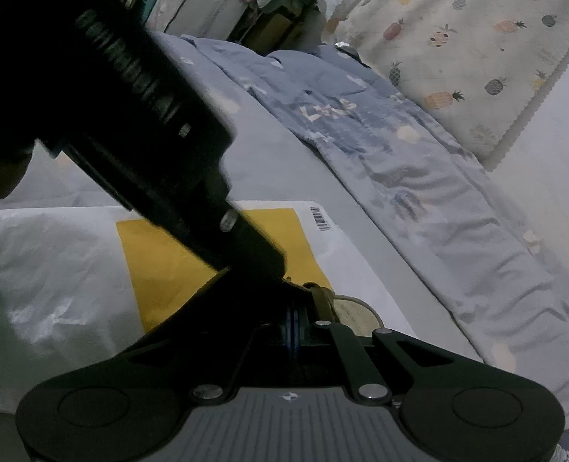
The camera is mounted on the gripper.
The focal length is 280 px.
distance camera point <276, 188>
37.7 cm
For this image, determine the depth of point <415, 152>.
70.9 cm
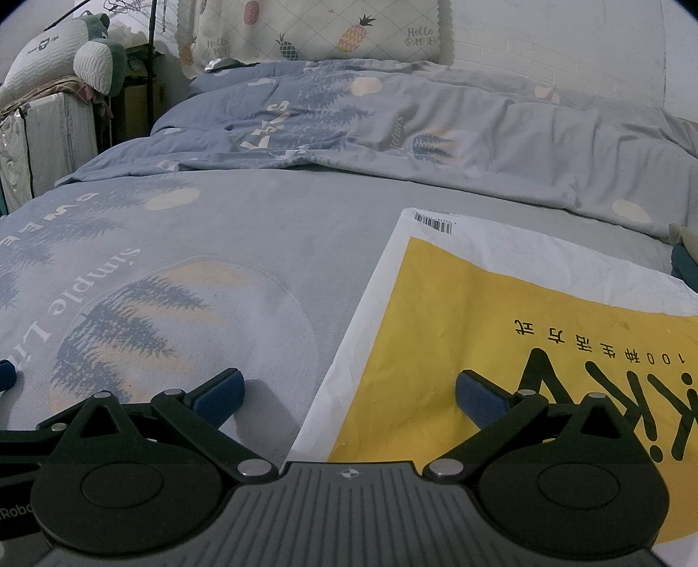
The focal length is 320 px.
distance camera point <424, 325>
17.4 cm
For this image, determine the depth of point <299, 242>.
26.6 cm
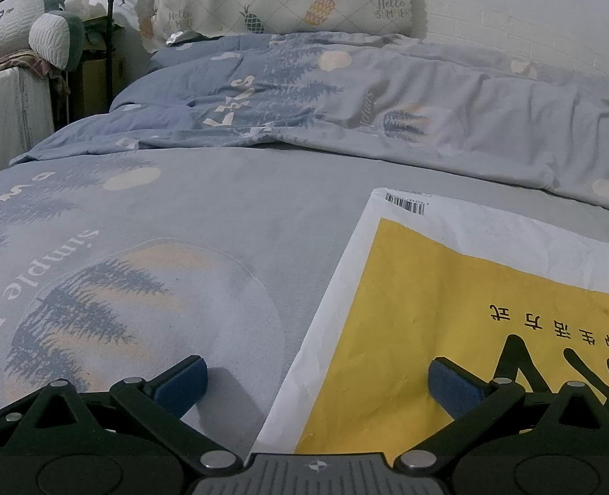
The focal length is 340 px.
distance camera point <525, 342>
16.1 cm
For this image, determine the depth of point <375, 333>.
15.5 cm
